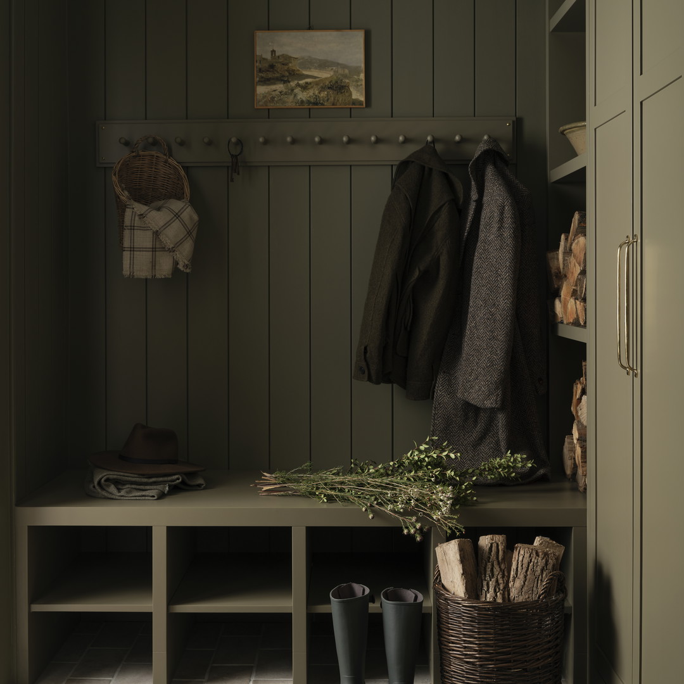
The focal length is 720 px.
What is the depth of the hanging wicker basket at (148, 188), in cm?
254.5
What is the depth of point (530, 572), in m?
1.908
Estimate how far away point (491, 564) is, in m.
1.947
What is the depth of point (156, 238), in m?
2.441
